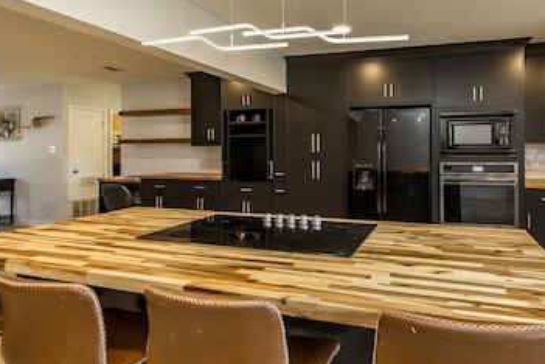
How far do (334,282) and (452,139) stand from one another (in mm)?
3105

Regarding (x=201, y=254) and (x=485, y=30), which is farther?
(x=485, y=30)

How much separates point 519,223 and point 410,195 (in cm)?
105

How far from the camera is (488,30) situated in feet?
10.9

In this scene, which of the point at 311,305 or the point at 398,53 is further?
the point at 398,53

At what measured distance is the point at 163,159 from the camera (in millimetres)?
6266

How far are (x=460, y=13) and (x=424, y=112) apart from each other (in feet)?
3.71

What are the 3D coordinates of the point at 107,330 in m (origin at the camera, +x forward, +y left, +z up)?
(1.58, 0.57, -0.52)

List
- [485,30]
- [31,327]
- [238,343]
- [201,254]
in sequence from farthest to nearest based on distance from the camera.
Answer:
[485,30] > [201,254] > [31,327] > [238,343]

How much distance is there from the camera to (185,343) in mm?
1114

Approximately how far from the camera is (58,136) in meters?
7.17

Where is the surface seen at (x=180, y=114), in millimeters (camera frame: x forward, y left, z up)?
(6094, 1286, 1017)

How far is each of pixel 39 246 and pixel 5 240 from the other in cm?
25

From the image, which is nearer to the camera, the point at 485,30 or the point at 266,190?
the point at 485,30

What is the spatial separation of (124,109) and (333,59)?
3708 millimetres

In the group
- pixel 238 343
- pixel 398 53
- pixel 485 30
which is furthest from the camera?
pixel 398 53

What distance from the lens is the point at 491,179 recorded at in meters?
3.63

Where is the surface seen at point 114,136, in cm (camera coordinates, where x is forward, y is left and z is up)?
(790, 285, 89)

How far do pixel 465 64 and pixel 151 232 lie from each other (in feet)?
10.9

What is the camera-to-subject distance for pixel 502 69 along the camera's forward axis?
3.62 m

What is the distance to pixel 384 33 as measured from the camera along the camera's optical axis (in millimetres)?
3582

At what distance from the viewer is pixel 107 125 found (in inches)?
304

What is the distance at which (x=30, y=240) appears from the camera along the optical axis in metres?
2.01
